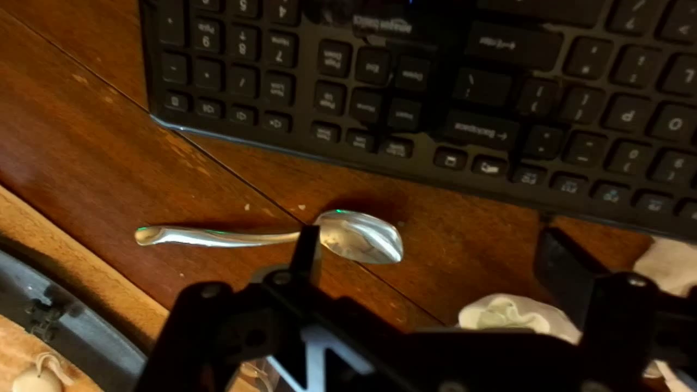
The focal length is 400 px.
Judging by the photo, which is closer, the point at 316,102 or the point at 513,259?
the point at 316,102

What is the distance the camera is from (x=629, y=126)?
17.3 centimetres

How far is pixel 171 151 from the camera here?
26.2 centimetres

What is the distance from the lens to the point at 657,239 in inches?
8.56

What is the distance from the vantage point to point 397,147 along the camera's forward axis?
200 millimetres

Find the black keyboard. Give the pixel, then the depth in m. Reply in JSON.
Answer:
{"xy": [429, 98], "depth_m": 0.187}

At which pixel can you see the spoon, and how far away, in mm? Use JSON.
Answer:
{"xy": [362, 239], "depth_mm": 242}

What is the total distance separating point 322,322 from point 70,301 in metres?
0.355

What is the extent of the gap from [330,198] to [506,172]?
10.7 centimetres

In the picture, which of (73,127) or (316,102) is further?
(73,127)

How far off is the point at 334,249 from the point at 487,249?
3.75 inches

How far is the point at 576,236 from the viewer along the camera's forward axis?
22.8 centimetres

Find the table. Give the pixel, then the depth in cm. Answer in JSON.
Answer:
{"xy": [71, 98], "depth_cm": 25.8}

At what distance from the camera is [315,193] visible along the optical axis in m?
0.253

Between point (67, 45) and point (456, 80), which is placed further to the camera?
point (67, 45)

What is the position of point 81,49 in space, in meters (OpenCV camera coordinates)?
(-0.161, -0.088, 0.238)

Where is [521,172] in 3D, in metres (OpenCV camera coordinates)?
(0.081, -0.012, 0.191)

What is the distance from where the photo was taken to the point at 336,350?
88 millimetres

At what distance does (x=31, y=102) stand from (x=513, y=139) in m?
0.300

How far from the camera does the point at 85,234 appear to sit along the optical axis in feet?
1.051
